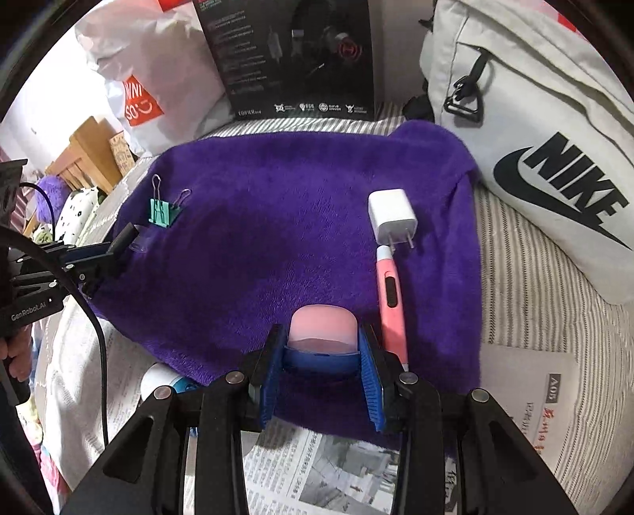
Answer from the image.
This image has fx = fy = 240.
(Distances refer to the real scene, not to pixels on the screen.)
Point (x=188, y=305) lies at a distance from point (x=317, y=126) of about 0.25 m.
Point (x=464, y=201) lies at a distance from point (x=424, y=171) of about 0.05 m.
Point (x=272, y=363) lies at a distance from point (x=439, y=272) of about 0.12 m.
